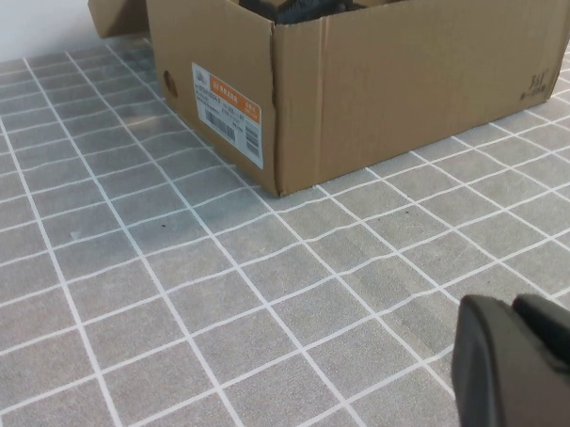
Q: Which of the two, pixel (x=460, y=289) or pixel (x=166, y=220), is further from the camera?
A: Pixel (x=166, y=220)
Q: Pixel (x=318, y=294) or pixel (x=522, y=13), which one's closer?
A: Pixel (x=318, y=294)
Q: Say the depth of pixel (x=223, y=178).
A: 17.6 in
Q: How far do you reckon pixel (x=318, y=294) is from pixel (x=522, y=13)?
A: 11.7 in
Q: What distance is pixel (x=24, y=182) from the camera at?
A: 17.6 in
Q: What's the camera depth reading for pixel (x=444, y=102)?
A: 18.5 in
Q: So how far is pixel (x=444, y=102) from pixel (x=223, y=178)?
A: 7.5 in
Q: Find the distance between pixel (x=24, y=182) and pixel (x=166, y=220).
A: 5.1 in
